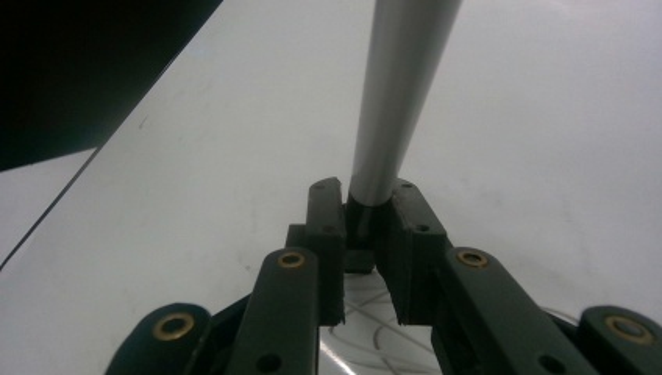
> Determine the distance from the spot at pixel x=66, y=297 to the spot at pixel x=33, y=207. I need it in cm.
19.7 centimetres
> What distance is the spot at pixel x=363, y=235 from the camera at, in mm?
96 millimetres
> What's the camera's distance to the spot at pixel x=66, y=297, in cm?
16.9 centimetres
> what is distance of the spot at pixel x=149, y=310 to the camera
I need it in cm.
14.6 centimetres
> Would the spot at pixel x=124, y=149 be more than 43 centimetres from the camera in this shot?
No
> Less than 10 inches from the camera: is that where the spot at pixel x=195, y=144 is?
Yes
